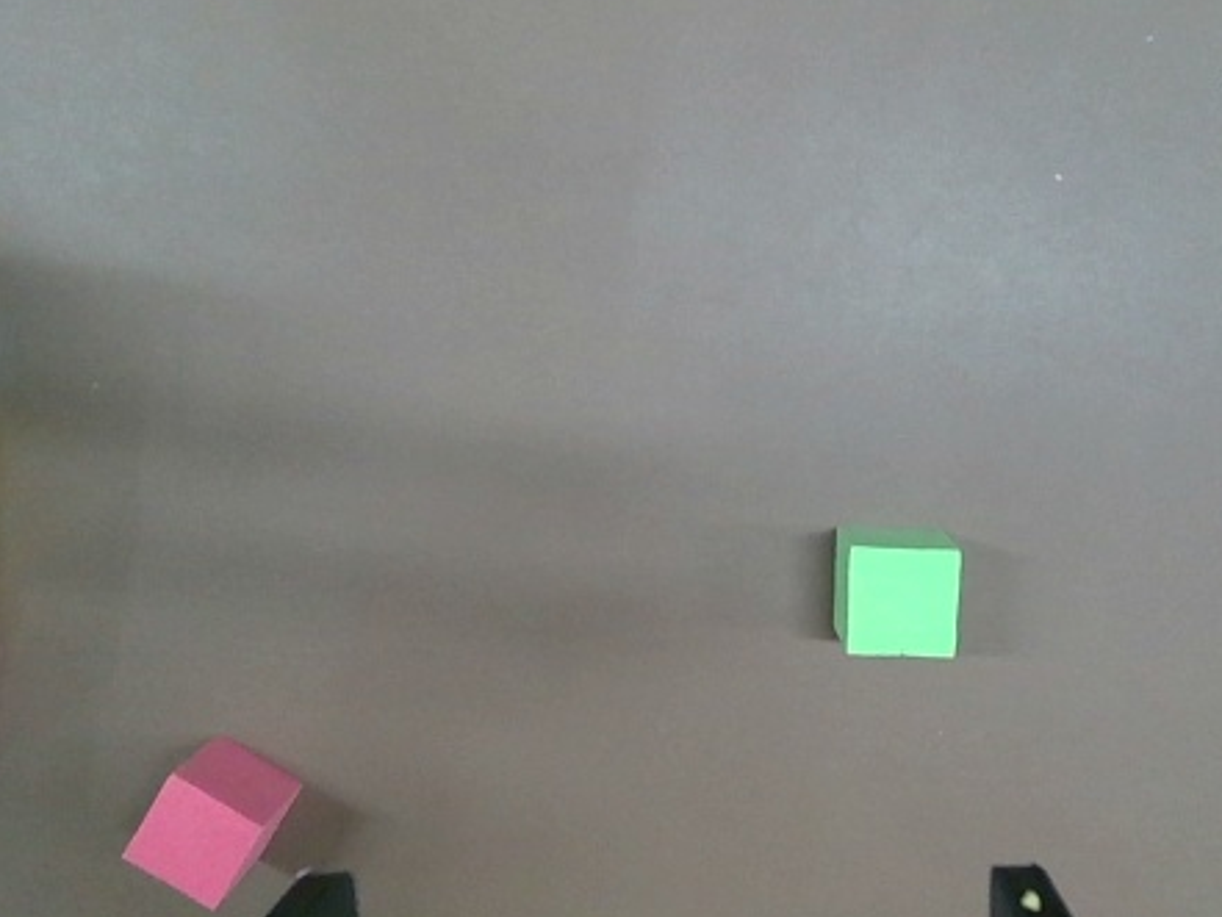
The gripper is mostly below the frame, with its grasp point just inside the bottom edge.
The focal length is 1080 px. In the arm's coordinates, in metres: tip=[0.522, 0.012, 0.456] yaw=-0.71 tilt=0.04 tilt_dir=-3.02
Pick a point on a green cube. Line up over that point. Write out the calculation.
Green cube: pixel (899, 577)
Going straight down, the gripper lands at: (745, 477)
Gap right in the image ≈ 0.081 m
Gap up in the image ≈ -0.047 m
Image right, in the arm's axes = (cos(yaw), sin(yaw)) = (cos(-0.71), sin(-0.71)) = (0.758, -0.652)
Image up, in the arm's axes = (-sin(yaw), cos(yaw)) = (0.652, 0.758)
Move = gap right · image right + gap up · image up = 0.081 · (0.758, -0.652) + (-0.047) · (0.652, 0.758) = (0.031, -0.088) m
New position = tip + move = (0.522, 0.012) + (0.031, -0.088) = (0.553, -0.076) m
Length of the move = √(0.031² + (-0.088)²) = 0.093 m
Lined up to begin with (within 0.02 m)? 0.093 ≥ 0.02, so no
